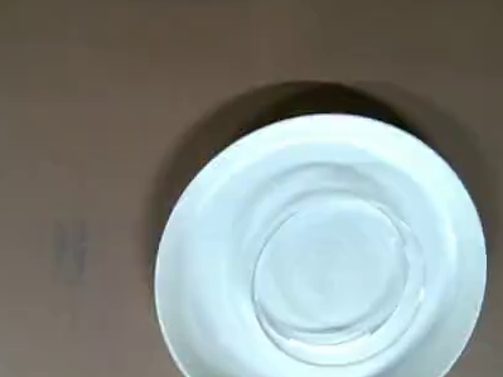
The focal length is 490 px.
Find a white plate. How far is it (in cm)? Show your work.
Location: (320, 279)
Edges: (161, 326), (480, 220)
Size in the image = √((480 − 161)² + (326 − 220)²) = 336 px
True size ≈ 18.3 cm
Distance from the camera = focal length × true size ÷ size in the image = 490 × 18.3 ÷ 336 = 26.7 cm
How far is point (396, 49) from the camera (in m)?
0.261
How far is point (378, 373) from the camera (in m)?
0.297
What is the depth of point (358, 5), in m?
0.256
